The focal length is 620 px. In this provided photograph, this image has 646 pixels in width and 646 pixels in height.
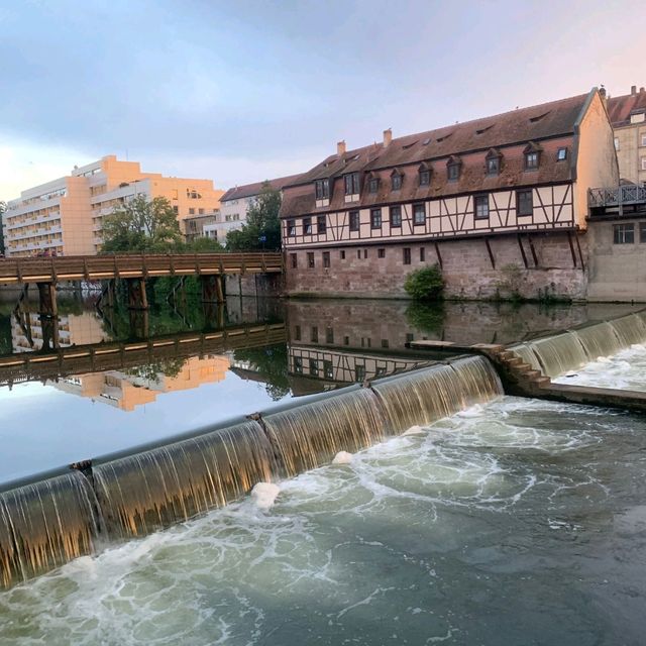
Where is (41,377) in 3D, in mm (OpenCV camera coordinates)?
(-8015, 1540, 17719)

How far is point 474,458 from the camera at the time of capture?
998cm

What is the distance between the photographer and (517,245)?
32.7 m

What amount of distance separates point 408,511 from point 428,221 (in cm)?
2930

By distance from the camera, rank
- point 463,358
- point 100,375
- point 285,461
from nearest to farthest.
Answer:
point 285,461, point 463,358, point 100,375

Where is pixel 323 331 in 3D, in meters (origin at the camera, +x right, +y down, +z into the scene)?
(0.02, 0.35, 25.33)

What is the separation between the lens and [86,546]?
23.5ft

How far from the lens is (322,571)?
22.1 ft

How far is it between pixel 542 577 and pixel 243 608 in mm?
3066

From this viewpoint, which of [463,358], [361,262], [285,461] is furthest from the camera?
[361,262]

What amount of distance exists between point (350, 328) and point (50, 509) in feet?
63.6

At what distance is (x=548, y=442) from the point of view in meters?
10.6

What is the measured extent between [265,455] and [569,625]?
15.7 feet

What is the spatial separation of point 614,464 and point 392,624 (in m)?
5.29

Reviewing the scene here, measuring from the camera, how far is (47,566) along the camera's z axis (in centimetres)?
682

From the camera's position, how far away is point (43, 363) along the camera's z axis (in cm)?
2016

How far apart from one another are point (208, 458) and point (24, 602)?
110 inches

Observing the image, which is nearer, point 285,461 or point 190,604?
point 190,604

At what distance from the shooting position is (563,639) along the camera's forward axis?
5461 millimetres

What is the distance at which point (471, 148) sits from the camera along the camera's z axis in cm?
3384

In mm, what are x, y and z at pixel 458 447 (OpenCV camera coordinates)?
(2295, 2108, 10508)

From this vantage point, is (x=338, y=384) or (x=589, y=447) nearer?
(x=589, y=447)

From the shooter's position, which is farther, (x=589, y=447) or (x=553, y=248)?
(x=553, y=248)
